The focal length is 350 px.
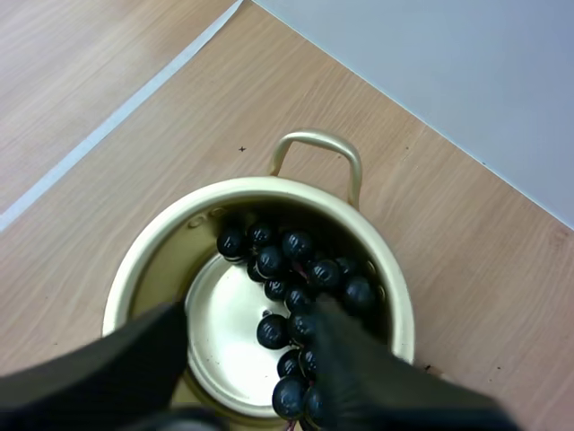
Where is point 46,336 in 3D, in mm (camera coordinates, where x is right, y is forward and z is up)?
(-181, 257, -88)

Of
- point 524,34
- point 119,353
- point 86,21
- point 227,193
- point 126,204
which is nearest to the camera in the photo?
point 119,353

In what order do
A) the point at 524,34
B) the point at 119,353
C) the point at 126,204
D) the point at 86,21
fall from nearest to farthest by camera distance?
1. the point at 119,353
2. the point at 126,204
3. the point at 524,34
4. the point at 86,21

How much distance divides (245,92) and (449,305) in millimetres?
237

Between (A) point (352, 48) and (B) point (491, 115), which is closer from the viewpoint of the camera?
(B) point (491, 115)

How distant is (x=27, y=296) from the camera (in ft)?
0.87

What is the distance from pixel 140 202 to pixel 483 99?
0.972 feet

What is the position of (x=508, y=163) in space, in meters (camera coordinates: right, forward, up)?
(0.172, 0.272, 0.043)

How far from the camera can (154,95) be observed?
30.7 cm

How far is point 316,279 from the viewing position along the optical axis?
199 mm

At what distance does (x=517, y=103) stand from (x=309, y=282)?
236mm

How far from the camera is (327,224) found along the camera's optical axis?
20.5cm

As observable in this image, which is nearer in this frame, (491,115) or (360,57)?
(491,115)

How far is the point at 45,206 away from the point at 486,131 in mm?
366

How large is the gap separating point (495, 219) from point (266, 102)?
0.21 m

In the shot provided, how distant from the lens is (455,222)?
0.27m

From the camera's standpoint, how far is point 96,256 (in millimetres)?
272

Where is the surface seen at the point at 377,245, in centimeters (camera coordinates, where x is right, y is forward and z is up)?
(4.7, 18.7, -1.5)

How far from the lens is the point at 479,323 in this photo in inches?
9.65

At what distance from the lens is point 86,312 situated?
26.0cm

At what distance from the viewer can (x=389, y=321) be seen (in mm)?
181

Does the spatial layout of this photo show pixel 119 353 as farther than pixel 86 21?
No

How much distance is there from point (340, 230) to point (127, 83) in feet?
0.80
